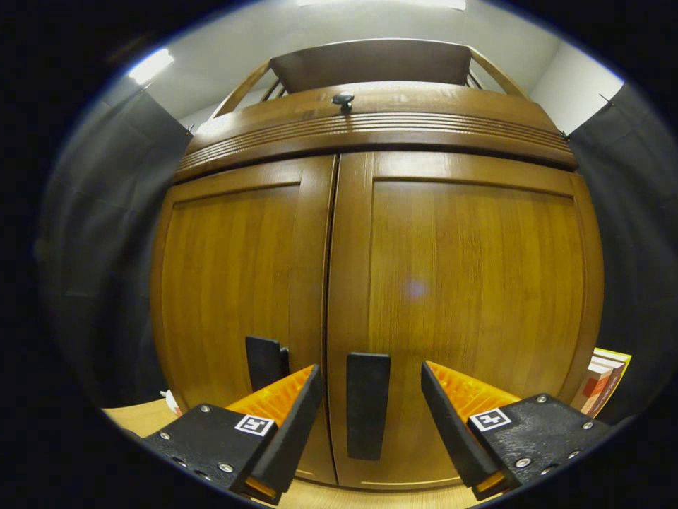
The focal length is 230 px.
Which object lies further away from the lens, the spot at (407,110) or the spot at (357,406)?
spot at (407,110)
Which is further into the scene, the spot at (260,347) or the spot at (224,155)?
spot at (224,155)
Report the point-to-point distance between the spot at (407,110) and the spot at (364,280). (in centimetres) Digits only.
22.8
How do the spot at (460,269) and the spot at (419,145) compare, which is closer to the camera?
spot at (460,269)
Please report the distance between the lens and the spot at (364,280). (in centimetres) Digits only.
18.6
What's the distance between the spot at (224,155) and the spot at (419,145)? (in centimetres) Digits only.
25.9
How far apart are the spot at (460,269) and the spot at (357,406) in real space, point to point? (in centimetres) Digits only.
15.2
